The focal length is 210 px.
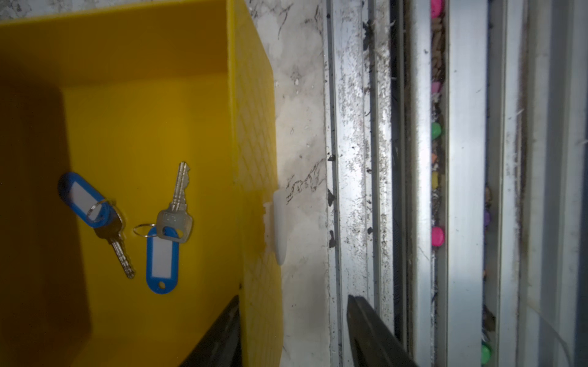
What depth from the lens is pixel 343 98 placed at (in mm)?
140

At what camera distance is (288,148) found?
0.14m

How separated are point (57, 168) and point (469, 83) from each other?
0.28 meters

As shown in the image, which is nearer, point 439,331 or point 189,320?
point 439,331

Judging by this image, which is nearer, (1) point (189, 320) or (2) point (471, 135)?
(2) point (471, 135)

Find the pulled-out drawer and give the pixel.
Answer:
[251, 95]

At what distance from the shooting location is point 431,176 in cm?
12.8

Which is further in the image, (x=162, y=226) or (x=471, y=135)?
(x=162, y=226)

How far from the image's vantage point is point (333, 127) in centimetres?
14.3

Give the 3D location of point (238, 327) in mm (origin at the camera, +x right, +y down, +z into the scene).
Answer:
(-22, 49, 77)

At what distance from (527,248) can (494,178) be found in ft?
0.14

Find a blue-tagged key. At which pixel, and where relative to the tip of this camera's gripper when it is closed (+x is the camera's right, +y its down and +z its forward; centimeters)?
[174,219], offset (-8.9, -2.8, 5.4)

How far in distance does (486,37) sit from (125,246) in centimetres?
27.2

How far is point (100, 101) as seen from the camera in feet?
0.49

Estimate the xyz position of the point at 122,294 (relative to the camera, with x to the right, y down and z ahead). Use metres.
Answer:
(-0.136, 0.078, 0.160)

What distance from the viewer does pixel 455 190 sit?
0.13 m

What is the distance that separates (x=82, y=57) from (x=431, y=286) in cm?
24.7

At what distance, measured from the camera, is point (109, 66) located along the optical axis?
0.414 feet

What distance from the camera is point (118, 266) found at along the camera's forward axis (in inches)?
6.22
